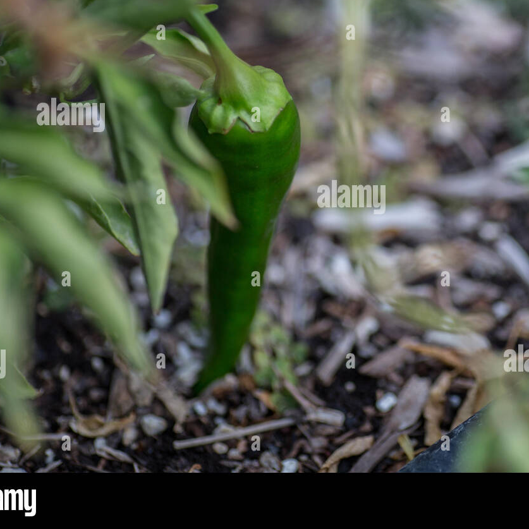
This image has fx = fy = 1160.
**camera to the green leaf located at (141, 186) distance pls
Reply in plain English.**
Roughly 36.0 cm from the viewpoint.

**Ignore everything else; how wide is the dried leaf located at (96, 423)? Reply in plain English.**
Just about 0.9 cm.

**For the green pepper located at (251, 179) and the dried leaf located at (96, 423), whose distance to the camera is larger? Reply in plain English.**
The dried leaf, it's more distant.

